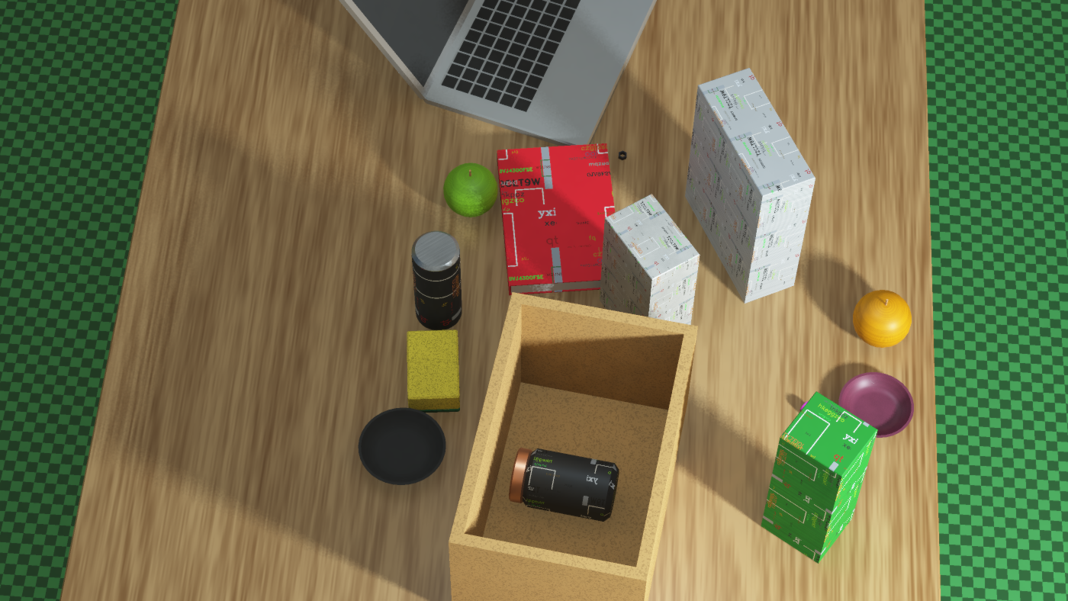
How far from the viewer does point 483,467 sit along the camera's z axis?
2.296 m

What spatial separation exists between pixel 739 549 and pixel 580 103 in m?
0.611

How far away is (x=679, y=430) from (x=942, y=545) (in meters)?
1.062

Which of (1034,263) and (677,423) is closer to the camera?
(677,423)

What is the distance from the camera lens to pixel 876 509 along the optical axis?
8.000 feet

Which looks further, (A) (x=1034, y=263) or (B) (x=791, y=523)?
(A) (x=1034, y=263)

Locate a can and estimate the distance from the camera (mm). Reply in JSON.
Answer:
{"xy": [437, 280], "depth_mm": 2457}

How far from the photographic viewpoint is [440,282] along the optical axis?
246.2cm

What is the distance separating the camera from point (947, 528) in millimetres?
3332

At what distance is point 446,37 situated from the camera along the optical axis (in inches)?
108.15

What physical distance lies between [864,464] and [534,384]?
405mm

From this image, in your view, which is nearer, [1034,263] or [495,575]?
[495,575]

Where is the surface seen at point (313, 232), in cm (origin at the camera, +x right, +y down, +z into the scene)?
(-25.9, -8.0, 262.3)

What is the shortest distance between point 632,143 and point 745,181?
296 millimetres

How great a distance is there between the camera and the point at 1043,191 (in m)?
3.655

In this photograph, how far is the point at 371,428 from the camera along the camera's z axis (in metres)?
2.467

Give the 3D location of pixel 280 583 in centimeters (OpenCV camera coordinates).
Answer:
(-27.0, 30.1, 238.6)

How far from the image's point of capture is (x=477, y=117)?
2.703 meters
